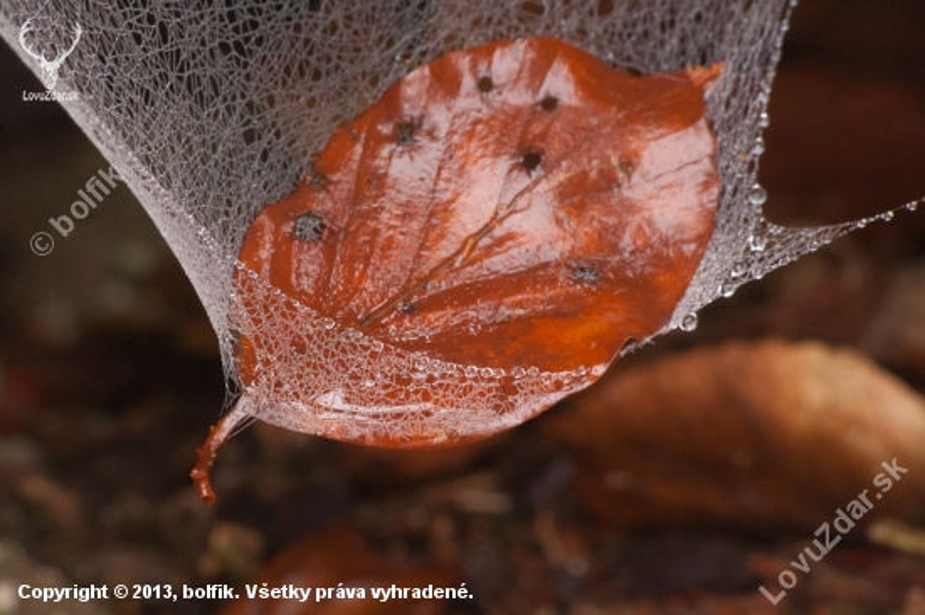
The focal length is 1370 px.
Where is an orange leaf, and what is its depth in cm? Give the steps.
Location: (485, 231)
Edge pixels: (197, 467), (717, 74)
Size in pixels = √((717 − 197)² + (467 − 74)²) = 652 px
True size ≈ 6.8 cm
Distance from the camera = focal length × true size / size in pixels = 1370 × 6.8 / 652 = 14.3 cm
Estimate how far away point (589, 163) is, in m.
0.14
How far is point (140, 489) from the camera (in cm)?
19.7
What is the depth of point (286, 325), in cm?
13.4
